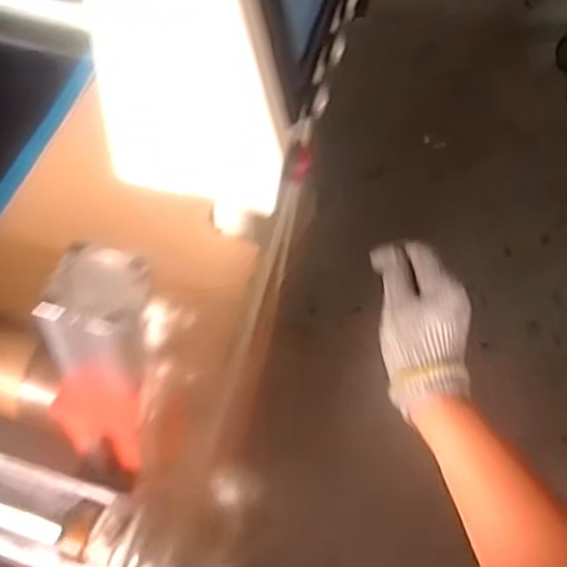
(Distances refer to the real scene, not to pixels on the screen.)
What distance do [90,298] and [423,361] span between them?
24.7cm

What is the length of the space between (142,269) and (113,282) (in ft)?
0.061

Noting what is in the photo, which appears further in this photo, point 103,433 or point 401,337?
point 401,337

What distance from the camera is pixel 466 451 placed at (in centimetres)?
45.8

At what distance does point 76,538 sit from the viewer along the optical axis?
45.3cm

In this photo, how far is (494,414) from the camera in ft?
6.078

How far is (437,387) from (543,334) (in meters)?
1.429

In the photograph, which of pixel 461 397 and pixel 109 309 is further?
pixel 461 397

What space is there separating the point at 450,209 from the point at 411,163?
0.270 m

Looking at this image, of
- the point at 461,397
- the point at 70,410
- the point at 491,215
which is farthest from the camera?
the point at 491,215

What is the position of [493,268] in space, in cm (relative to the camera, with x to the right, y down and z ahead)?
(58.8, -5.1, 185.4)

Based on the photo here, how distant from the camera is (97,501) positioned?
1.504 feet

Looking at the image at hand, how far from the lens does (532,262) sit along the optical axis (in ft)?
6.072

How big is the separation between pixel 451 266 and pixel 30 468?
1.628 m

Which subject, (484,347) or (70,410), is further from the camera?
(484,347)

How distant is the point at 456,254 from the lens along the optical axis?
6.319 ft

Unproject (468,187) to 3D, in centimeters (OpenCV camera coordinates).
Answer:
(54.3, -29.5, 192.3)

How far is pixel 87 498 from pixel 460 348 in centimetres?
29.6

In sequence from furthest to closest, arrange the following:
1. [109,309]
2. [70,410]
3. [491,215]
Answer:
[491,215] → [70,410] → [109,309]

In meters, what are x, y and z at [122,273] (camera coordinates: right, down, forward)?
(-0.097, -0.007, 0.367)

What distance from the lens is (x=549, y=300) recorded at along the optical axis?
181.0 centimetres

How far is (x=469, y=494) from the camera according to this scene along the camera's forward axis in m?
0.452

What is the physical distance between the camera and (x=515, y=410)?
71.85 inches
